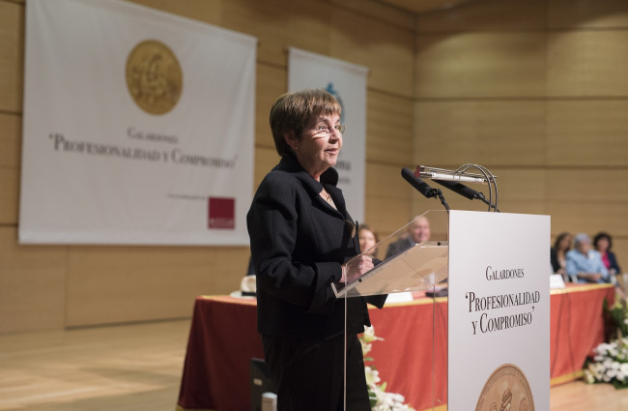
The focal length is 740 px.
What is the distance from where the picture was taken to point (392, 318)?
397 centimetres

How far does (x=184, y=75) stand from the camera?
27.6ft

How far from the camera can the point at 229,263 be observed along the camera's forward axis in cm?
911

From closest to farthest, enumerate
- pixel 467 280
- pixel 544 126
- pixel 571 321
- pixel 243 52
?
pixel 467 280 → pixel 571 321 → pixel 243 52 → pixel 544 126

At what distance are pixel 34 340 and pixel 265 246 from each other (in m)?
5.59

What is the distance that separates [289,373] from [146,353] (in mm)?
4609

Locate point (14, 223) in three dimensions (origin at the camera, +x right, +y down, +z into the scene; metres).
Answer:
(-2.89, 0.18, 7.11)

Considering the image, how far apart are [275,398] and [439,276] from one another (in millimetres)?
656

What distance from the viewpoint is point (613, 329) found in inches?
237

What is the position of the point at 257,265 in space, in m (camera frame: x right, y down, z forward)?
(-0.14, 0.15, 1.79)

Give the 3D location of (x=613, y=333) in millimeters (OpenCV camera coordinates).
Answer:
(2445, 1040, 6000)

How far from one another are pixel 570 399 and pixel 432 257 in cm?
348

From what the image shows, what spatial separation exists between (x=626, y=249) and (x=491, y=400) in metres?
9.92

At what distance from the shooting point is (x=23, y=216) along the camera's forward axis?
7031 mm

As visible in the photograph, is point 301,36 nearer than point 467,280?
No

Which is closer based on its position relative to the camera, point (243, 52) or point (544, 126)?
point (243, 52)

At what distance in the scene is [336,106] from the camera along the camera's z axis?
1.96m

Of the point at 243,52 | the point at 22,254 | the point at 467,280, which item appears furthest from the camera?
the point at 243,52

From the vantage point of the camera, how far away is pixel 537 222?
7.34ft

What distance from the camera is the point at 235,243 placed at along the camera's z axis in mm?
9000

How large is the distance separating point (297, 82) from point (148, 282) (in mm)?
3340

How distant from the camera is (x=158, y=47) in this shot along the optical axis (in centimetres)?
816

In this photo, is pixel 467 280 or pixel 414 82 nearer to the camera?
pixel 467 280
